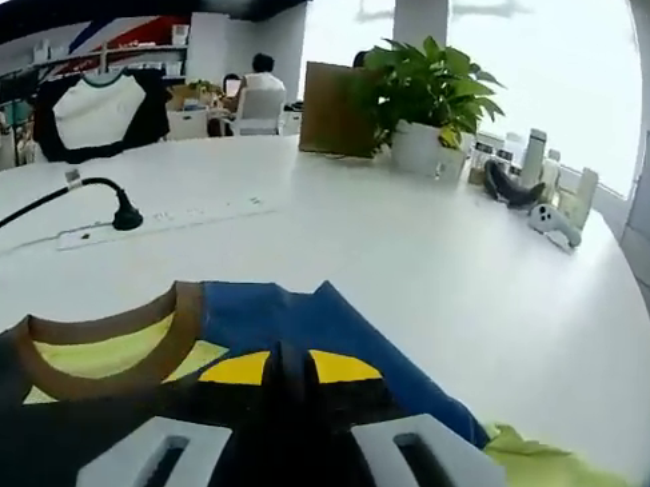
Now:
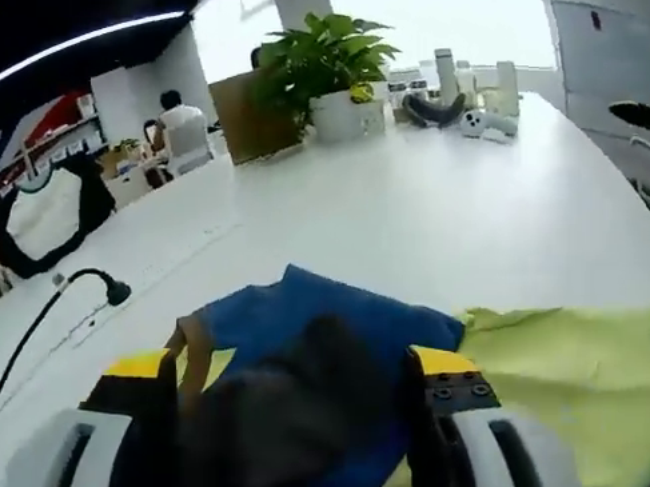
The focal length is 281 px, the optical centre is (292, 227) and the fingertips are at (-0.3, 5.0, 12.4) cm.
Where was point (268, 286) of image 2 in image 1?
[293, 293]
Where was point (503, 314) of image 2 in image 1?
[525, 441]
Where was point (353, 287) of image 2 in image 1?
[389, 342]
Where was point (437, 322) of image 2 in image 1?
[466, 420]
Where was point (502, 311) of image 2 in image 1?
[524, 437]
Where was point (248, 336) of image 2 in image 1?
[250, 340]
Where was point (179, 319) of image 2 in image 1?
[178, 282]
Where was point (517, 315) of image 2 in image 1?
[532, 446]
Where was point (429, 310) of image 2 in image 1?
[461, 405]
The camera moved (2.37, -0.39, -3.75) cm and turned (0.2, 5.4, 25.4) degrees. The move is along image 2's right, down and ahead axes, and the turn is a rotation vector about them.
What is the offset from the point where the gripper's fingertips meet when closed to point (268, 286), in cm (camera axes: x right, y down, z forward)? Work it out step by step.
Match in image 1: (293, 293)
Lens distortion: small
Corrected for the turn = (293, 293) rotated by (-0.2, -5.4, -25.4) degrees = (296, 293)
Parallax in x = 296 - 268 = 28 px
Pixels from centre = 296 - 292 = 4 px
Depth = (focal length · move right - pixels from centre · move ahead) / parallax = (281 · 2.37 - 4 · (-3.75)) / 28 = (665.97 - (-15)) / 28 = 680.97 / 28 = 24.3 cm
Right of the camera = (x - centre x) · depth / focal length = (268 - 292) · 24.3 / 281 = -2.1 cm
Down from the camera = (y - centre y) · depth / focal length = (286 - 227) · 24.3 / 281 = 5.1 cm
From the fingertips = (right, down, depth) - fingertips = (-2.1, 5.1, 24.3) - (-0.3, 5.0, 12.4) = (-1.8, 0.1, 11.9) cm
Between the fingers? no
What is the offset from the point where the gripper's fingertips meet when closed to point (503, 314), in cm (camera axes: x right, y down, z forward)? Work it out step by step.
Match in image 1: (525, 441)
Lens distortion: too large to triangulate
Depth ≈ 13.4 cm
Right of the camera ≈ 13.4 cm
Down from the camera ≈ 5.5 cm
From the fingertips = (right, down, depth) - fingertips = (13.4, 5.5, 13.4) - (-0.3, 5.0, 12.4) = (13.7, 0.5, 1.0) cm
Between the fingers? no
